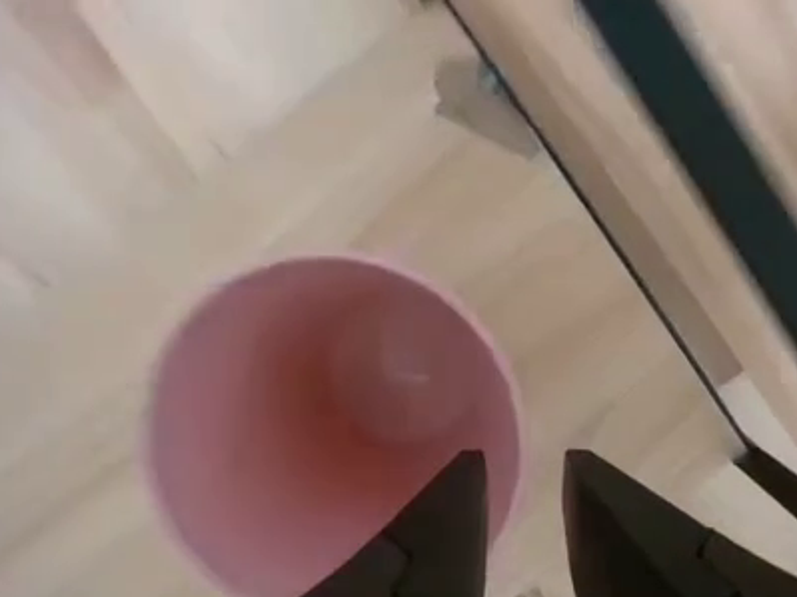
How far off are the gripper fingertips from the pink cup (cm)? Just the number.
14.5

